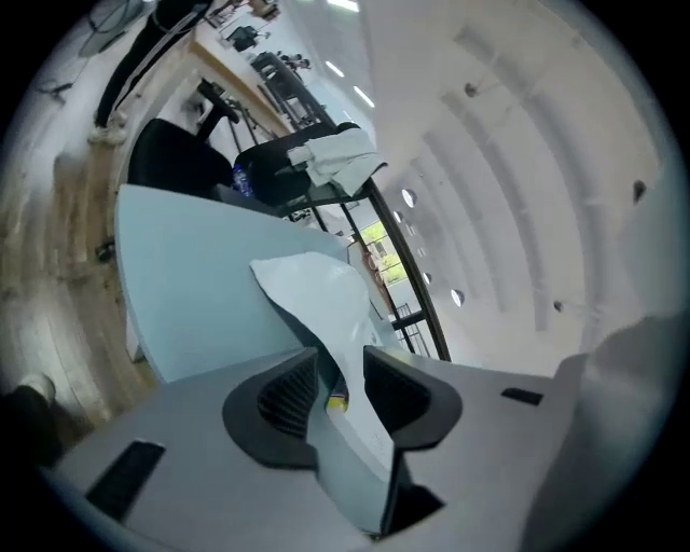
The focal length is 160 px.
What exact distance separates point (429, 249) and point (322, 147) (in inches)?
266.67

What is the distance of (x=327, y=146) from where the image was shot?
2.096ft

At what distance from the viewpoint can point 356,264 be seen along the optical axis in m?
0.500

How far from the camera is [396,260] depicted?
22.593 ft

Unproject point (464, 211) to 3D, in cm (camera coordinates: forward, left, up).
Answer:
(375.6, -332.9, 164.4)

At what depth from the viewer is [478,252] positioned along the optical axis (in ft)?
12.921

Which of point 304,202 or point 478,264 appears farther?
point 478,264

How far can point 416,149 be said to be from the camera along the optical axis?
159.70 inches

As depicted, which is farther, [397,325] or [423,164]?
[423,164]

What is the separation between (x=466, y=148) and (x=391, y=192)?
4.172 meters

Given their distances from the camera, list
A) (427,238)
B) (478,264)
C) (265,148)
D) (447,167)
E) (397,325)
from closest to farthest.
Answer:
(265,148), (397,325), (447,167), (478,264), (427,238)

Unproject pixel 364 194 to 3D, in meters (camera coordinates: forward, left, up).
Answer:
(0.717, -0.099, 0.359)

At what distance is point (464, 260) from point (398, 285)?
2.990 m

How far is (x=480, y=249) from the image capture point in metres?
3.794

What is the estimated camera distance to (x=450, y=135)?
2.723m

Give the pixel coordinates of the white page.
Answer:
(314,286)

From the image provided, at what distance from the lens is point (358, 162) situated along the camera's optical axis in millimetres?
670

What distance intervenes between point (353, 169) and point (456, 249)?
18.651 ft
